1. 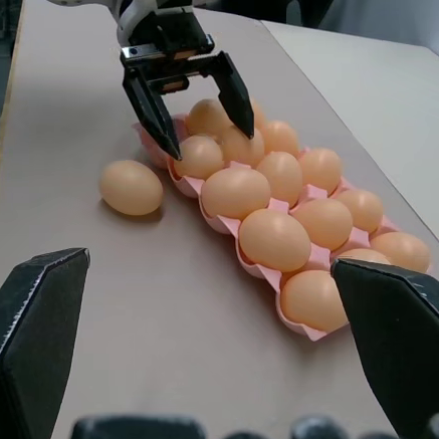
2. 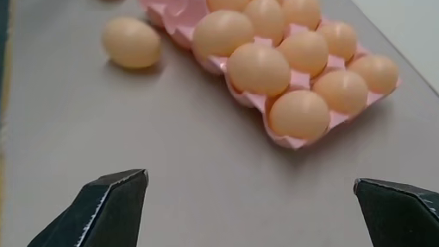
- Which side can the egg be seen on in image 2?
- left
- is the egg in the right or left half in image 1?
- left
